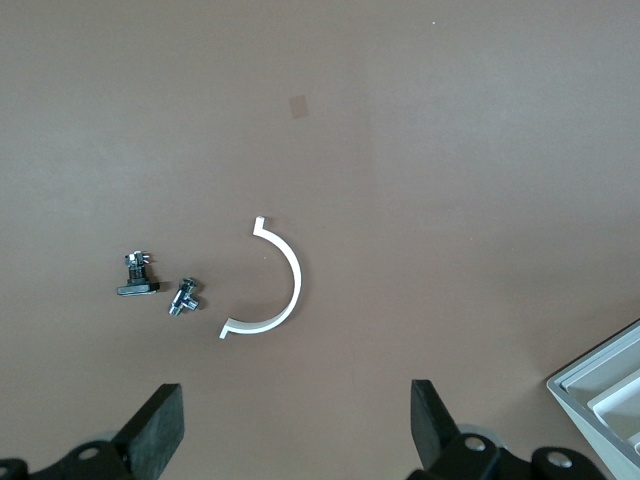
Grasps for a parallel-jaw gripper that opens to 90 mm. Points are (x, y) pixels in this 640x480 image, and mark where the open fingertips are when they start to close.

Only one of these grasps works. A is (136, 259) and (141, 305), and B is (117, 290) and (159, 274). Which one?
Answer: B

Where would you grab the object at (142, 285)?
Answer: [[114, 280], [167, 288]]

